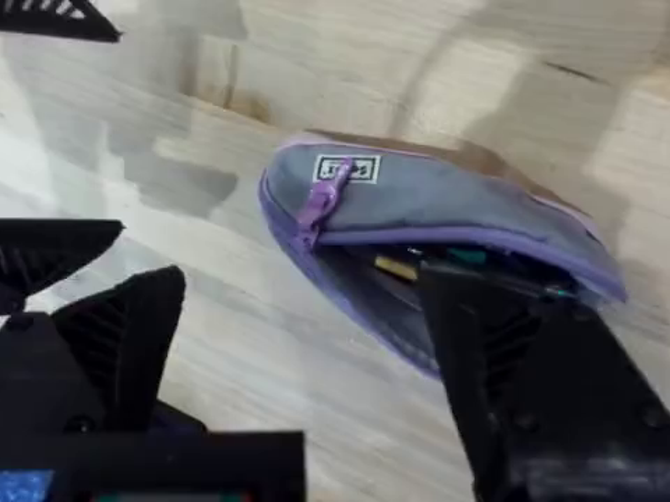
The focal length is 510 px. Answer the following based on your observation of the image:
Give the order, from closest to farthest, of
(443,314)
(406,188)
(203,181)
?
(443,314)
(406,188)
(203,181)

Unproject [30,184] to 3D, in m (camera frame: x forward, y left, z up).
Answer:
(0.451, 0.281, 0.061)

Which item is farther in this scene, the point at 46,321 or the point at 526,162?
the point at 526,162

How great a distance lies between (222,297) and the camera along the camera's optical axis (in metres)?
0.427

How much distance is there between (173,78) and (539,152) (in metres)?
0.264

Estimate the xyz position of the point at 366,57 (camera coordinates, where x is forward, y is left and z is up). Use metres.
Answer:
(0.337, -0.020, 0.128)

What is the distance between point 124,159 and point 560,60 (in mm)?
326

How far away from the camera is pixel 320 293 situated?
40.0 cm

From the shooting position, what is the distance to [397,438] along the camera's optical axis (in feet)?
1.378

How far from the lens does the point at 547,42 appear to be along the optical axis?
30.7 centimetres

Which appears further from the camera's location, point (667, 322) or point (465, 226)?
point (667, 322)

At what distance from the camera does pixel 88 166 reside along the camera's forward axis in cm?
42.7

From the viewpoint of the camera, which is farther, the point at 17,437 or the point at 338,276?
the point at 338,276

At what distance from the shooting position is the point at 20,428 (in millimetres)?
104

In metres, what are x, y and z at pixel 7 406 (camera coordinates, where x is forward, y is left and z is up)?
(0.109, 0.073, -0.035)

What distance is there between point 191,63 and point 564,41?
24.9 centimetres

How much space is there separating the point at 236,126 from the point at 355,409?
24.5 centimetres

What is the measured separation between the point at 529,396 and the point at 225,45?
0.326 m

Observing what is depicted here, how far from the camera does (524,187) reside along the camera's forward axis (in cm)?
33.4

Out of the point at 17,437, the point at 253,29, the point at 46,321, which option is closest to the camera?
the point at 17,437

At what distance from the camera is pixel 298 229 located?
288 mm

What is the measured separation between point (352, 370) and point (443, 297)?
10.19 inches

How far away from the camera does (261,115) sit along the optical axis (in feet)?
1.211
